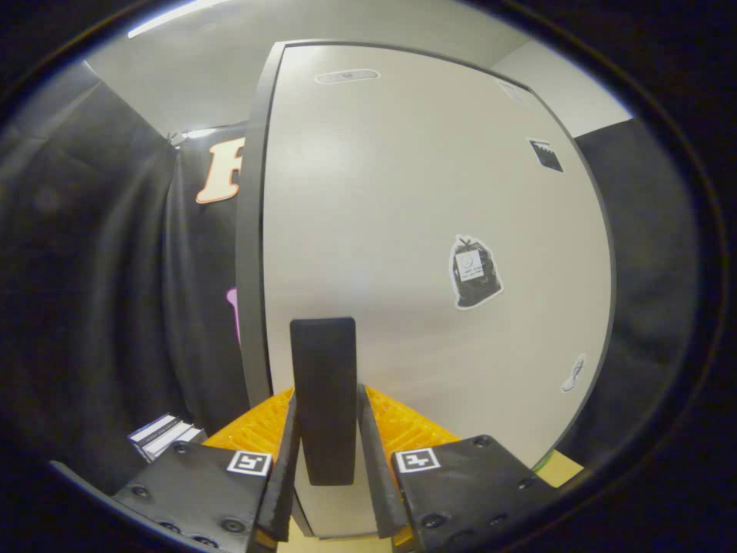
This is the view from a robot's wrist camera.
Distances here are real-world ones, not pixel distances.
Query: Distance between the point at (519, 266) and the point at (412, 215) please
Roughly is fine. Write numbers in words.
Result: One hundred eighteen millimetres.
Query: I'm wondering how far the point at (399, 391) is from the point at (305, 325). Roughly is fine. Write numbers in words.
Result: Eighty-one millimetres.
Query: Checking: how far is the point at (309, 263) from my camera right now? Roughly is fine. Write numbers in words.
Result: One hundred thirty-seven millimetres.
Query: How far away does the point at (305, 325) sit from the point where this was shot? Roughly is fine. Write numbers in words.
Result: One hundred seven millimetres.
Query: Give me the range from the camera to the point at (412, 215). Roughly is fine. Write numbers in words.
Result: One hundred forty-eight millimetres.
